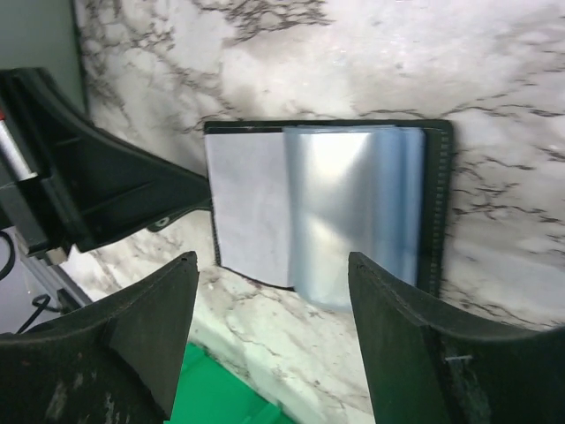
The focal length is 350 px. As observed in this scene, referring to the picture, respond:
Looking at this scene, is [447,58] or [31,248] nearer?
[447,58]

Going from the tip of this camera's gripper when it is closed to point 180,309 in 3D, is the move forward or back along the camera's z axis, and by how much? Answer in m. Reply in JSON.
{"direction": "back", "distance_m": 0.025}

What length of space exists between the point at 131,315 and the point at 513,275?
0.145 meters

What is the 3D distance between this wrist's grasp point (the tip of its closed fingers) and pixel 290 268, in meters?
0.063

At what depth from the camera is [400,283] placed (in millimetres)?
104

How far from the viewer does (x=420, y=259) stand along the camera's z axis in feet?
0.517

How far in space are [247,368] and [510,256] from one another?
0.220 meters

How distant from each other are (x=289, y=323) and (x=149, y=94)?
0.662 feet

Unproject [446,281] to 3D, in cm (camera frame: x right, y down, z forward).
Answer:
(7.6, 3.1, 16.2)

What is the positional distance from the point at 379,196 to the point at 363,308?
0.179 feet

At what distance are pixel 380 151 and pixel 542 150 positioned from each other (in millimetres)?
58

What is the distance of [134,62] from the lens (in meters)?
0.268

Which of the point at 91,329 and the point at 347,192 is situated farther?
the point at 347,192

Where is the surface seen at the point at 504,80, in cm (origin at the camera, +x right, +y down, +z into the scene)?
(8.1, -5.0, 12.7)

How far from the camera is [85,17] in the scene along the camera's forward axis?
0.968 ft

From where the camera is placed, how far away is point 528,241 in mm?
136

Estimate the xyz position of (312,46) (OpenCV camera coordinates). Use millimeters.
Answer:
(13, -84, 171)

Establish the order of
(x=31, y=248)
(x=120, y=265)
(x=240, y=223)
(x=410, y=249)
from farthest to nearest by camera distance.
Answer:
1. (x=120, y=265)
2. (x=240, y=223)
3. (x=31, y=248)
4. (x=410, y=249)

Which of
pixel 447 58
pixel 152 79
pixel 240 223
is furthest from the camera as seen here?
pixel 152 79

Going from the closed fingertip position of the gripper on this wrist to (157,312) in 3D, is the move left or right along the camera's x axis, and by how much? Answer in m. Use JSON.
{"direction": "left", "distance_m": 0.032}

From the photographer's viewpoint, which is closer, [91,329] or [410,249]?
[91,329]

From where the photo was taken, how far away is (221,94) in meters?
0.219

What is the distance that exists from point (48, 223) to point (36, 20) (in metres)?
0.210

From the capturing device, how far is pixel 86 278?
18.77 inches

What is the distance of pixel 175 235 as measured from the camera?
299 mm

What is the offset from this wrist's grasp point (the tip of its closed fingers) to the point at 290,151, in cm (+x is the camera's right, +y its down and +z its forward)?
(0.9, -5.2, 2.9)

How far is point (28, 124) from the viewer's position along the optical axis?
169 millimetres
